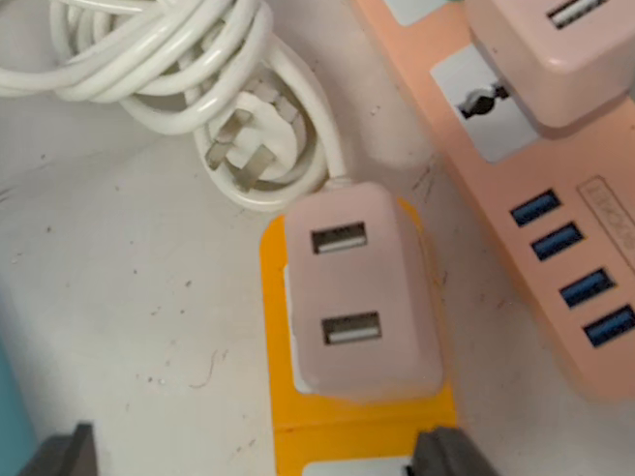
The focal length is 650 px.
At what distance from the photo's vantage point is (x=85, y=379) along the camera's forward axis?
0.242m

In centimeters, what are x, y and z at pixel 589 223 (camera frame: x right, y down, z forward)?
(6.9, -0.5, 18.0)

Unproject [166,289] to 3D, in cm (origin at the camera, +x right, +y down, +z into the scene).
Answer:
(-5.7, 1.6, 24.2)

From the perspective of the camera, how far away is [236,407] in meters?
0.226

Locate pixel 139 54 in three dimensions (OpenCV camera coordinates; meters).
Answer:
(-0.065, -0.062, 0.225)

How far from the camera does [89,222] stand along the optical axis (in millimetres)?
256

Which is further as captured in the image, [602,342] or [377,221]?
[602,342]

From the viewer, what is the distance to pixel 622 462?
0.196m

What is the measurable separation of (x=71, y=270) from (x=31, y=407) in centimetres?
4.7

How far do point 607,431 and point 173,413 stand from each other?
0.429 ft

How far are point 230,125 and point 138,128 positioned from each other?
0.198 feet

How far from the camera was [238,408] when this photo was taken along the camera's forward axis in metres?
0.226

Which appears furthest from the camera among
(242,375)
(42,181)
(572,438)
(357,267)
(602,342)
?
(42,181)

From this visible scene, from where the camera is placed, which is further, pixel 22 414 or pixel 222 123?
pixel 22 414

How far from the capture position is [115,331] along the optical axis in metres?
0.243

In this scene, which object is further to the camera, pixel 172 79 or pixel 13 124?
pixel 13 124

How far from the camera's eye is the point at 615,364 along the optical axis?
173 mm

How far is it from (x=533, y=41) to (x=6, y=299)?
0.216 m

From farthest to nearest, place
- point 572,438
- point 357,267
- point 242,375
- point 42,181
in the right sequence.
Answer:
point 42,181 → point 242,375 → point 572,438 → point 357,267

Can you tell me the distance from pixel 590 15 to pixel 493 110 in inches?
2.14

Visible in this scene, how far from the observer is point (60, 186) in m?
0.264

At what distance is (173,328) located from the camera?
23.8 cm

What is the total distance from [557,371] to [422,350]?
0.078 metres
